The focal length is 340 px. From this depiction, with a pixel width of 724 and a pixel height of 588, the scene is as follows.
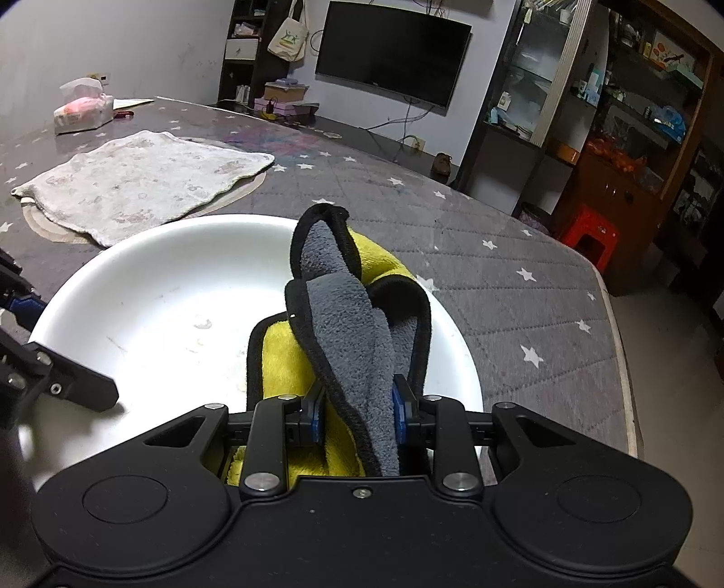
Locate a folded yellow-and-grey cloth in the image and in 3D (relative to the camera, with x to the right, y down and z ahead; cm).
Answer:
[344,326], at (-0.6, 0.9, 11.9)

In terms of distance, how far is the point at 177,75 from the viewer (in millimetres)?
1717

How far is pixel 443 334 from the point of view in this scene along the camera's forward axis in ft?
0.565

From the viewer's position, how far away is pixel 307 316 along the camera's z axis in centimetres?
11.4

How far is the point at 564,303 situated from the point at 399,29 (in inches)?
87.27

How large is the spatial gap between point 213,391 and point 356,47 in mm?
2462

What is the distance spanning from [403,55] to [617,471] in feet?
7.815

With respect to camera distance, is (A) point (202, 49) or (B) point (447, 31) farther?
(A) point (202, 49)

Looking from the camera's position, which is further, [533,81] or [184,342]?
[533,81]

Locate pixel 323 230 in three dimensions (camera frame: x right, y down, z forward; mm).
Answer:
(-19, -35, 167)

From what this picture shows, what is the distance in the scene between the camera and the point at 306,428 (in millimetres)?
87

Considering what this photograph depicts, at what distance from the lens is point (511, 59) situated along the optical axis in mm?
1354

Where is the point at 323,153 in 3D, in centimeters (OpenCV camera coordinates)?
(-5.9, -22.9, 49.2)

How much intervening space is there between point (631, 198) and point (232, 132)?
2236 mm

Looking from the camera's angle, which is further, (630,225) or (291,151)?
(630,225)

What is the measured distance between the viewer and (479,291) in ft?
0.969

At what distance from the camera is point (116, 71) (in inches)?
50.92

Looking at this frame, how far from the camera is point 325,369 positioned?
0.341 ft
